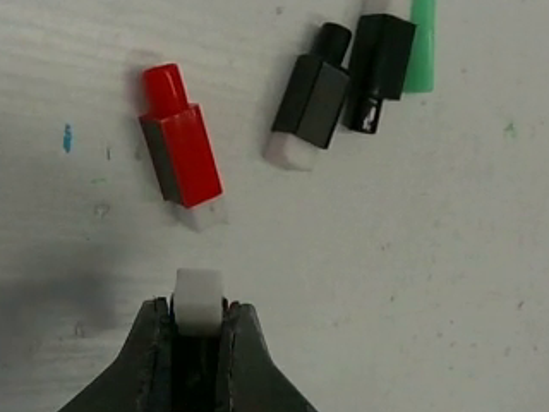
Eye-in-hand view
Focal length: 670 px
**The red cap at (177, 146) length (cm)?**
Around 3.4 centimetres, longest side.

**the red cap at (177, 146), width
Answer in cm.**
Looks like 1.6 centimetres.

**Please compute the straight-line distance between the pen caps at (311, 100) and the red cap at (177, 146). Answer in cm.**
They're about 4.0 centimetres apart.

**What's the as-the-crow-flies distance from the white-ended cap at (199, 296) to the green cap at (426, 45) (cm)?**
Roughly 11.1 centimetres in a straight line.

**the white-ended cap at (199, 296) or the green cap at (426, 45) nearer to camera**
The white-ended cap, it seems.

